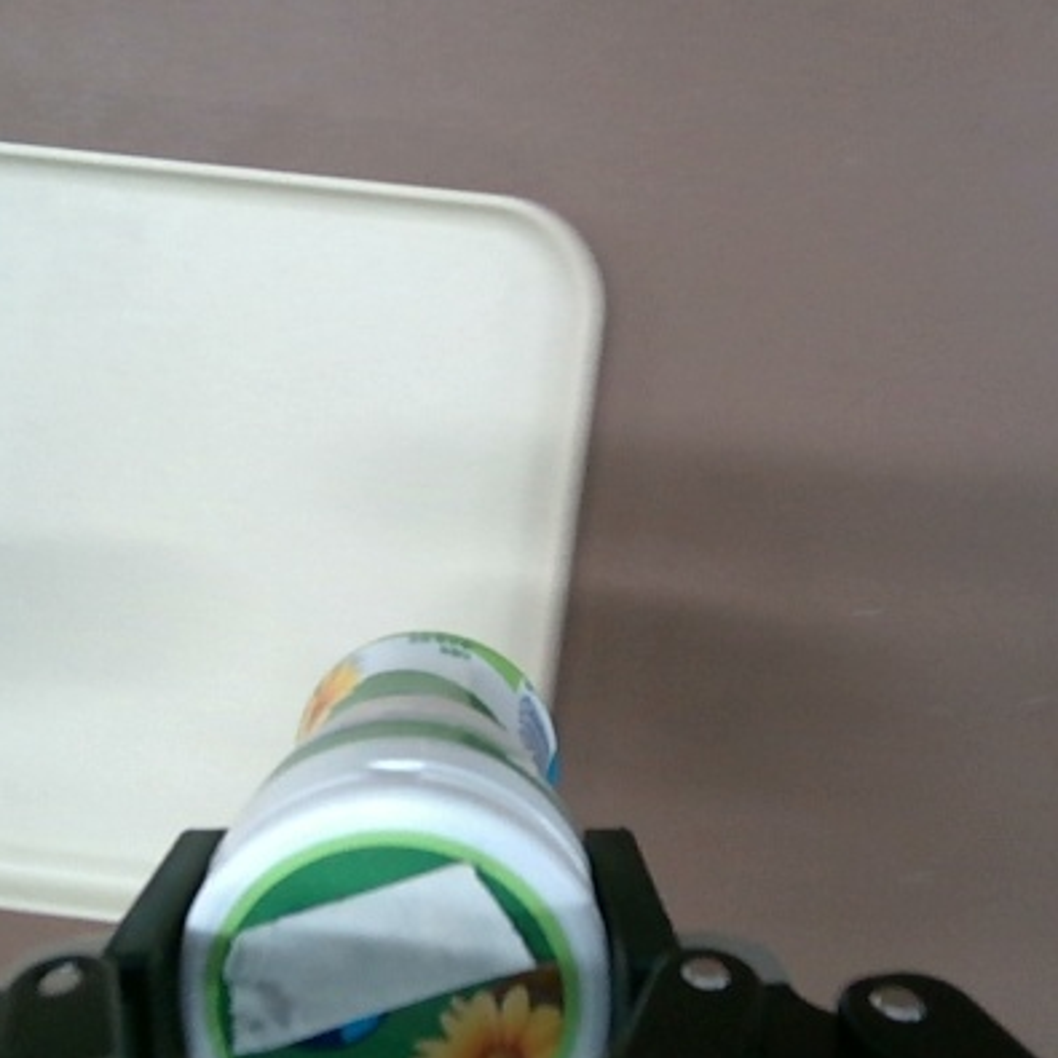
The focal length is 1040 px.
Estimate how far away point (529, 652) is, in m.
0.357
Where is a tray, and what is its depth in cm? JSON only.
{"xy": [9, 537], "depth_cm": 35.5}
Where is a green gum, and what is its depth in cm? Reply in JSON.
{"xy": [400, 938], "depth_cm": 12.5}
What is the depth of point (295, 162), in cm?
32.4
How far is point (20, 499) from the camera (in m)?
0.352
